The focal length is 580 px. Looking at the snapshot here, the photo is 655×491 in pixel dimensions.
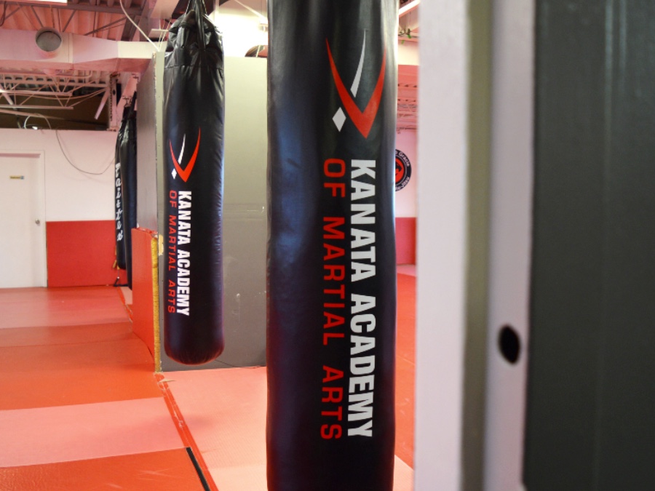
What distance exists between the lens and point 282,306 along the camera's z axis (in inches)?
59.1

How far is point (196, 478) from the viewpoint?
2.92 metres

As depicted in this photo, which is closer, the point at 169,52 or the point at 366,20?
the point at 366,20

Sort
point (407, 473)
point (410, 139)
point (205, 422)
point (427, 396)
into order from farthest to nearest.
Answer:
1. point (410, 139)
2. point (205, 422)
3. point (407, 473)
4. point (427, 396)

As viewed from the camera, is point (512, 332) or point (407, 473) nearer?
point (512, 332)

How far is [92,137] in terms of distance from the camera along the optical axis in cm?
1027

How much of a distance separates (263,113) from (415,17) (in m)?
2.13

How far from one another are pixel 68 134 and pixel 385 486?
398 inches

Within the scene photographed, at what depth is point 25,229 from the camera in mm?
10267

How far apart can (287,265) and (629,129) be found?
1071 mm

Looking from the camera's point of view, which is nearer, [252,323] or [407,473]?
[407,473]

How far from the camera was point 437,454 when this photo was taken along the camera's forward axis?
525 mm

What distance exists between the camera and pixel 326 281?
1.42 meters

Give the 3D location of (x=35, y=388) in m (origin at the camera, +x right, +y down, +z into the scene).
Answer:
(-2.29, 1.12, 4.53)

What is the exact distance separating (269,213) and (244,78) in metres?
3.65

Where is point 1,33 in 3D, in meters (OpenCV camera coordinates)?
(-3.44, -2.24, 6.11)

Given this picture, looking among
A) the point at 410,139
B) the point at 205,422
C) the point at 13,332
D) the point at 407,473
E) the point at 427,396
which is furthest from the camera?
the point at 410,139

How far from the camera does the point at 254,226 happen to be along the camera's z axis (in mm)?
4991

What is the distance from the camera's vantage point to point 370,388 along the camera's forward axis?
1.48m

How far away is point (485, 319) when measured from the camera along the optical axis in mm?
473

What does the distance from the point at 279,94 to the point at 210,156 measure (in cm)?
172

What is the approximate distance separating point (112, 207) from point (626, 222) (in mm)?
10890

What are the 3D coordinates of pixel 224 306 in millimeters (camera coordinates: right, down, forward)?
(-889, 527, 4998)
